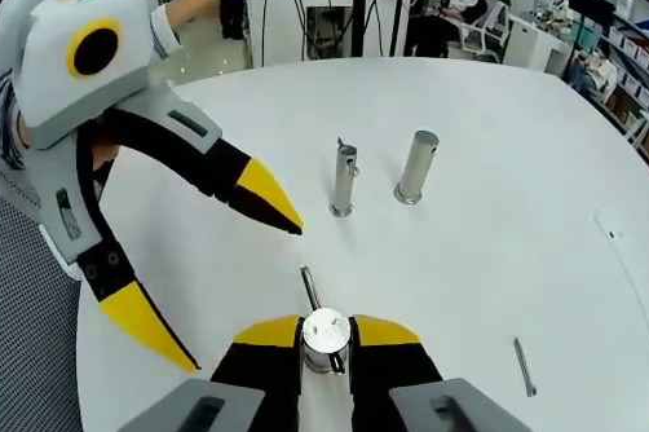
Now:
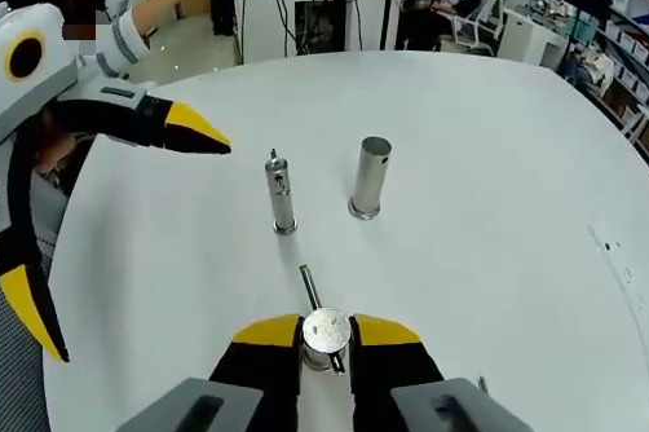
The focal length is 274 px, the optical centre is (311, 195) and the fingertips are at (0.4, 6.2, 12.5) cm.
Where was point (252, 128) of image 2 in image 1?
[277, 128]
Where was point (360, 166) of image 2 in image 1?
[410, 155]
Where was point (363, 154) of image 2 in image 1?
[415, 144]
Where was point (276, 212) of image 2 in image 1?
[333, 195]
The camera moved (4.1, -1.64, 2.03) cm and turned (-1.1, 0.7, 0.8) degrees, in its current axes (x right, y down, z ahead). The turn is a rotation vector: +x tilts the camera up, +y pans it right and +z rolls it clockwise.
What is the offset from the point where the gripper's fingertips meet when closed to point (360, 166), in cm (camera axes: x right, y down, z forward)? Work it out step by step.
Match in image 1: (410, 155)
Lens distortion: too large to triangulate
Depth by eye ≈ 18.2 cm
Right of the camera = (x - centre x) × depth / focal length = (360 - 311) × 18.2 / 274 = 3.3 cm
Down from the camera = (y - centre y) × depth / focal length = (166 - 195) × 18.2 / 274 = -1.9 cm
Offset = (right, down, depth) - fingertips = (3.3, -1.9, 18.2) - (0.4, 6.2, 12.5) = (2.9, -8.1, 5.7) cm
If I closed now, would that point be between the fingertips? no
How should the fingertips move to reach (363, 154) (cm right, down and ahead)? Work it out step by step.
Match in image 1: (415, 144)
Lens distortion: too large to triangulate
Depth by eye ≈ 17.2 cm
Right of the camera = (x - centre x) × depth / focal length = (363 - 311) × 17.2 / 274 = 3.3 cm
Down from the camera = (y - centre y) × depth / focal length = (154 - 195) × 17.2 / 274 = -2.6 cm
Offset = (right, down, depth) - fingertips = (3.3, -2.6, 17.2) - (0.4, 6.2, 12.5) = (2.9, -8.8, 4.7) cm
If I closed now, would that point be between the fingertips? no
